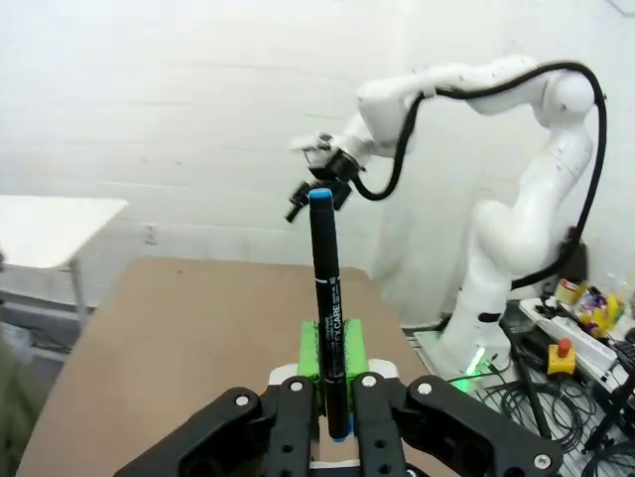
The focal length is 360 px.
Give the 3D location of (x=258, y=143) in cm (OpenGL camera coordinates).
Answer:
(-27.3, 46.2, -161.4)

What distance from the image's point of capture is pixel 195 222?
1.716 m

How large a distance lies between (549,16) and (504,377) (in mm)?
1960

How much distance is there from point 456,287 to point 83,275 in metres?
2.229

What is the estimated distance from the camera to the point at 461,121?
1710 millimetres

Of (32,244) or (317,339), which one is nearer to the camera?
(317,339)

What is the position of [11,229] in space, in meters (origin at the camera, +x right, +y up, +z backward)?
(-0.933, 0.043, -0.810)

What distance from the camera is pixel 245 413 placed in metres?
0.092

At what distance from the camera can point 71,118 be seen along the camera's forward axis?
139.8cm

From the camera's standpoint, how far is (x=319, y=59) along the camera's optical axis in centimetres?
149.1

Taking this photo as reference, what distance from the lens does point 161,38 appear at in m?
1.337

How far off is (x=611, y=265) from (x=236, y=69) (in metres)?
2.201

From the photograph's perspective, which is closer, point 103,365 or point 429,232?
point 103,365

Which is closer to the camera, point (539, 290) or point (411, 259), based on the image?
point (539, 290)

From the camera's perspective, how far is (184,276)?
75.8 cm

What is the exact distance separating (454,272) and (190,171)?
1.593 metres

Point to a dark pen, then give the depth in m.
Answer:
[326, 299], 0.124 m

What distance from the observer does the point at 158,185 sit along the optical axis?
5.297 feet
